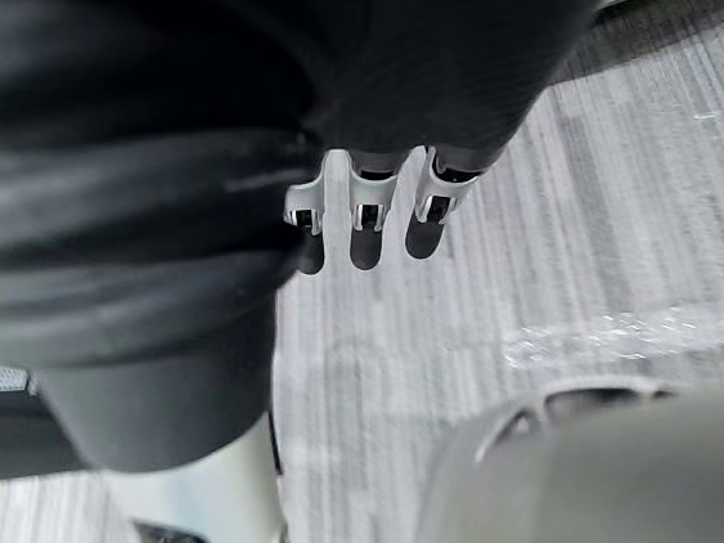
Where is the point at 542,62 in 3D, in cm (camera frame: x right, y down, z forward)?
(3.1, -3.6, 7.1)

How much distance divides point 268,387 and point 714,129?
710mm

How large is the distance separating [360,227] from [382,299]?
1.482 ft

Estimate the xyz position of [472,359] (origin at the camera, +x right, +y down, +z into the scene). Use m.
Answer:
(0.151, 0.122, 0.545)

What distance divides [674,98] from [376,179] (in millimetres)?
643

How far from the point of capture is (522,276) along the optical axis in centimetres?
56.3

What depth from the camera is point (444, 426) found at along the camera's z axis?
528mm

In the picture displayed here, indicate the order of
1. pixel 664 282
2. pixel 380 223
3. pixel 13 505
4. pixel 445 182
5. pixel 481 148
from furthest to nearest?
pixel 13 505, pixel 664 282, pixel 380 223, pixel 445 182, pixel 481 148

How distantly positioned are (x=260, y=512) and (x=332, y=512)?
22.02 inches

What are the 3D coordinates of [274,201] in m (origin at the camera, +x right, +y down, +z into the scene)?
(-0.013, -0.010, 0.057)

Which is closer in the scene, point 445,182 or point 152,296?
point 152,296

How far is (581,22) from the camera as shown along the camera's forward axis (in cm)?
6.8

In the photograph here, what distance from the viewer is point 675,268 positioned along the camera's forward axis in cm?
51.2

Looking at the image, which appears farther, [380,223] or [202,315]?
[380,223]

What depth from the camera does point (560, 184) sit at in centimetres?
58.9

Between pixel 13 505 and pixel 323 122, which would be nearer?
pixel 323 122

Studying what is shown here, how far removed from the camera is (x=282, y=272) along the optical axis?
0.06 meters

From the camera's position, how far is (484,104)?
0.255ft

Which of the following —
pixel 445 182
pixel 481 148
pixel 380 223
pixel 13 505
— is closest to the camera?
pixel 481 148

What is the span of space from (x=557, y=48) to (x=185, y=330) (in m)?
0.07

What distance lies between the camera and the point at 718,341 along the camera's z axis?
1.557 feet

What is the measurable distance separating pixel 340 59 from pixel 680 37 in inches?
30.67

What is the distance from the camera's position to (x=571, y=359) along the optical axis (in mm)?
513
